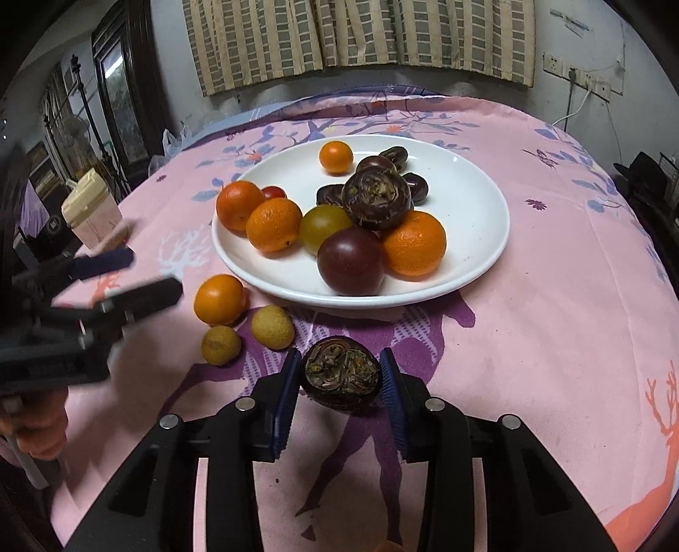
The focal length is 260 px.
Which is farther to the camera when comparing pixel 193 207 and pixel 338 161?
pixel 193 207

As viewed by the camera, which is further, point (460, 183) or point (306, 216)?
point (460, 183)

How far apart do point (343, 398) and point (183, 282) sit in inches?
7.28

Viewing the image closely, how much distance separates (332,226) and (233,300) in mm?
81

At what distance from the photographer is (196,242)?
24.2 centimetres

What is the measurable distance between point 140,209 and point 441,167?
18.11 inches

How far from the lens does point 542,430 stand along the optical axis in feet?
0.321

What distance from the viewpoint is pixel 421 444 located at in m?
0.064

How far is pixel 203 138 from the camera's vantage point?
1.542 feet

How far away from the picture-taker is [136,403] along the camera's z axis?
13.7 centimetres

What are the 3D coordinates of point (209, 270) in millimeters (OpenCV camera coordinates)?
(-116, -16, 210)

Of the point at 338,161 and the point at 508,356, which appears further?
the point at 338,161

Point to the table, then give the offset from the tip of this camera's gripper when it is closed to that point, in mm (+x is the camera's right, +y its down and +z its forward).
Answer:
(552, 340), offset (139, -3, 0)

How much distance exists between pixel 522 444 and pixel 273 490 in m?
0.119

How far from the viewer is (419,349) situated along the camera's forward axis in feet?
0.477

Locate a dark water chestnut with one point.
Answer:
[340, 377]

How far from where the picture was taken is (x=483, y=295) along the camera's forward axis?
0.161 m

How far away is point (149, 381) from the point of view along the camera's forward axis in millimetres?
148

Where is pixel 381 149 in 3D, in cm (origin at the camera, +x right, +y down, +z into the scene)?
(4.8, -16.9, 28.2)
